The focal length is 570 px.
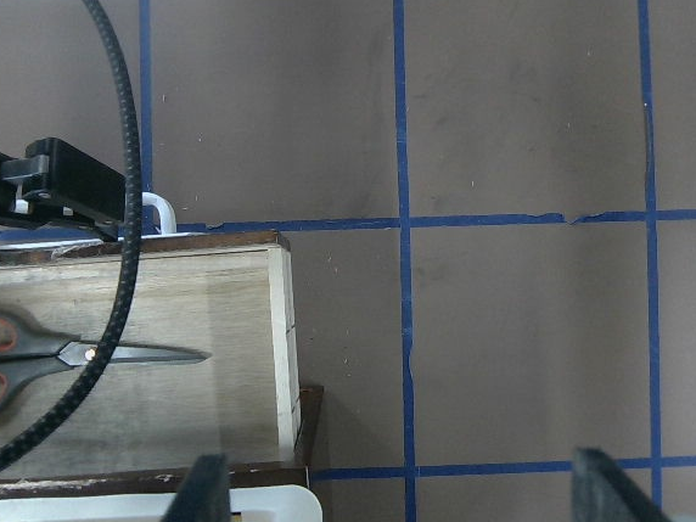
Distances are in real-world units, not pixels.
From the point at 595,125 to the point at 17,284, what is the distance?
1.697 ft

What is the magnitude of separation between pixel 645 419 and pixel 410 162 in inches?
13.20

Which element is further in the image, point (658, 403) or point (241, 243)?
point (658, 403)

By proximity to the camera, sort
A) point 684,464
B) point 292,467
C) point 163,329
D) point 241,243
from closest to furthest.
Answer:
1. point 292,467
2. point 241,243
3. point 163,329
4. point 684,464

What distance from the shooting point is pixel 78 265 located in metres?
0.41

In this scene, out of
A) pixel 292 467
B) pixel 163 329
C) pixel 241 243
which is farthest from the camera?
pixel 163 329

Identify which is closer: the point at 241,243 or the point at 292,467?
the point at 292,467

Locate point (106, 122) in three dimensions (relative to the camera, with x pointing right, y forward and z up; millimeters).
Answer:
(-230, 540, 132)

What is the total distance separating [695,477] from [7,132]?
0.74m

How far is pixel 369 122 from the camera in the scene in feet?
1.77

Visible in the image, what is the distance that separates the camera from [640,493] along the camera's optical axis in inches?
4.73

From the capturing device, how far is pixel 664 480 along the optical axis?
54.0 centimetres

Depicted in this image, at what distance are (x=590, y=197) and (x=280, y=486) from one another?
397 millimetres

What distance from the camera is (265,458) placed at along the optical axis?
16.11 inches

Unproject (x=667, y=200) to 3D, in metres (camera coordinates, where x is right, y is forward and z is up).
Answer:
(0.308, 0.541, 0.059)

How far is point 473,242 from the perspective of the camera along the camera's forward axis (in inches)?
21.30

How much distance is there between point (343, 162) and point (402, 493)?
322 millimetres

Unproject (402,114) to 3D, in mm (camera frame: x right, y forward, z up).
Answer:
(52, 541, 140)

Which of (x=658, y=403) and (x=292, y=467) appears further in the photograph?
(x=658, y=403)

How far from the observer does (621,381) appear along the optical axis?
1.774 ft

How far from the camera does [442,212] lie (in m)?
0.54

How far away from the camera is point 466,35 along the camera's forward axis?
54.1 cm

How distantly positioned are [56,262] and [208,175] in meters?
0.18
